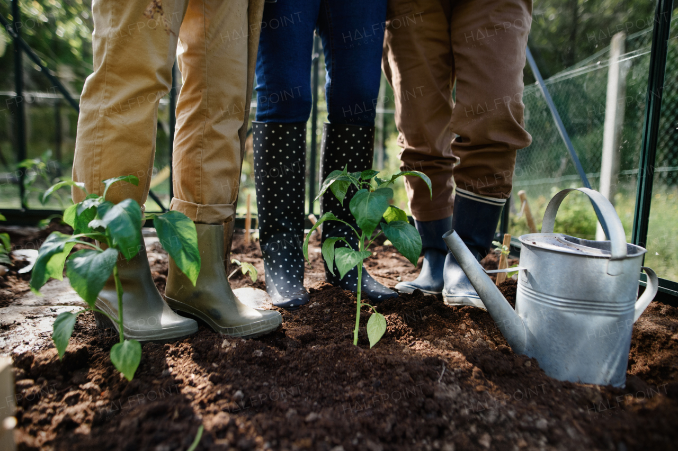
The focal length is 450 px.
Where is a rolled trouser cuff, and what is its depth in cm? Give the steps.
Pixel: (204, 211)
Edges: (169, 206), (233, 215)
Size in pixels = √((233 - 169)² + (215 - 206)²) = 65 px
True size ≈ 11.7 cm
Distance from the camera = focal length × true size / size in pixels = 450 × 11.7 / 65 = 81.0 cm
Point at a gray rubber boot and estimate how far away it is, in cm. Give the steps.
Pixel: (475, 238)
Edges: (456, 305), (479, 195)
Size in pixels = √((479 - 456)² + (305 - 195)²) = 112 px
True size ≈ 24.6 cm
Distance from the camera = focal length × true size / size in pixels = 450 × 24.6 / 112 = 98.8 cm
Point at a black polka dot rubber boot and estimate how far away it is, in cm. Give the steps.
Pixel: (280, 208)
Edges: (276, 123), (287, 308)
Size in pixels = √((287 - 276)² + (308 - 123)²) = 185 px
True size ≈ 42.9 cm
Distance from the camera = focal length × true size / size in pixels = 450 × 42.9 / 185 = 104.4 cm
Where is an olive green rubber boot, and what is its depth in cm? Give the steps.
Pixel: (216, 292)
Edges: (170, 258), (253, 336)
Size in pixels = √((253 - 170)² + (336 - 258)²) = 114 px
True size ≈ 20.6 cm
Distance from the camera = focal length × true size / size in pixels = 450 × 20.6 / 114 = 81.3 cm
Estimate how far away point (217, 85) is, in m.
0.816
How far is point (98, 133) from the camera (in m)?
0.722
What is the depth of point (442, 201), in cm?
113.8
